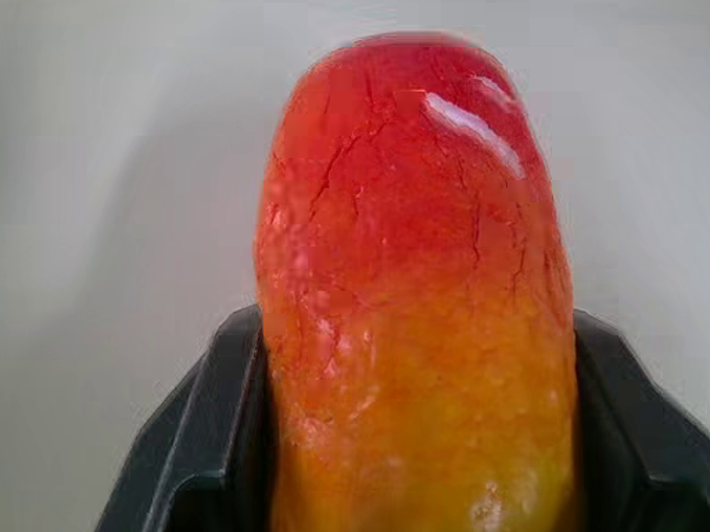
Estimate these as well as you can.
How far is the mango at (x=415, y=305) from point (x=334, y=345), in m? Roughly 0.010 m.
At what distance from the camera does point (x=438, y=215) appear, in m? Roughly 0.065 m.
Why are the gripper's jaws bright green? They are not green; they are dark grey or black.
What's the z-distance of point (x=334, y=345) from the camera, in m? Roughly 0.061 m.
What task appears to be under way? The gripper appears to be grasping or holding a rounded, fruit-like object.
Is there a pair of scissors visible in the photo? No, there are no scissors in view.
What's the depth of the mango at (x=415, y=305) in this frame, in m? Roughly 0.061 m.
